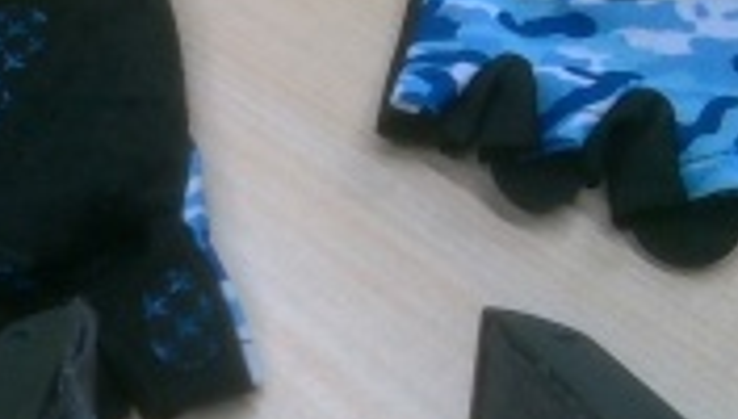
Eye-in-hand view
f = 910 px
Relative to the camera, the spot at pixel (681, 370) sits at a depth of sixteen centimetres.
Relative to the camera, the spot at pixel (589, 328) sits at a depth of sixteen centimetres.
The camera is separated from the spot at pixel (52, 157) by sixteen centimetres.
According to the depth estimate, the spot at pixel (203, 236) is sixteen centimetres from the camera.
